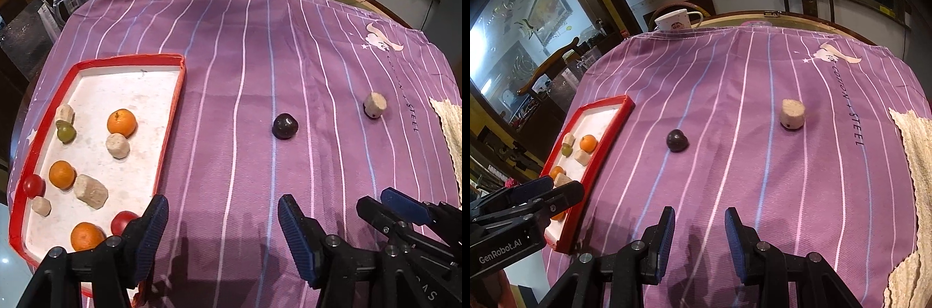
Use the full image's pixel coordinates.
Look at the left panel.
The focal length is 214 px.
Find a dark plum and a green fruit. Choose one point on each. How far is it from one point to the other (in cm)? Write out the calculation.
Dark plum: at (285, 125), depth ~ 22.3 cm
Green fruit: at (66, 132), depth ~ 22.6 cm
Gap in the image plane ~ 27.2 cm
Depth gap = 22.6 - 22.3 = 0.3 cm
Distance = sqrt(gap in the image plane**2 + depth gap**2) = sqrt(27.2**2 + 0.3**2) = 27.2 cm
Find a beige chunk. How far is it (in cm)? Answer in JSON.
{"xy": [375, 105], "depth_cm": 22.8}
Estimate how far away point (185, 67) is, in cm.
28.6
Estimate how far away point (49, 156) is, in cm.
22.8
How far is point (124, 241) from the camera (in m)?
0.076
